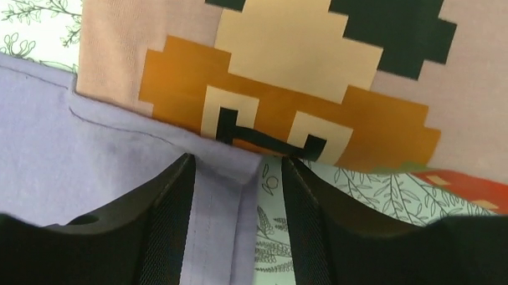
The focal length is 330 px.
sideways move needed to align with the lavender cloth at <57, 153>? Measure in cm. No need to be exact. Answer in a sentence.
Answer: I need to move sideways to line up with the lavender cloth at <57, 153>, and the move is 9 cm left.
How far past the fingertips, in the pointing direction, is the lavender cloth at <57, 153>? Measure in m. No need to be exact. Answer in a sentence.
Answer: Along the gripper's pointing direction, the lavender cloth at <57, 153> lies ahead of the fingertips by 0.01 m.
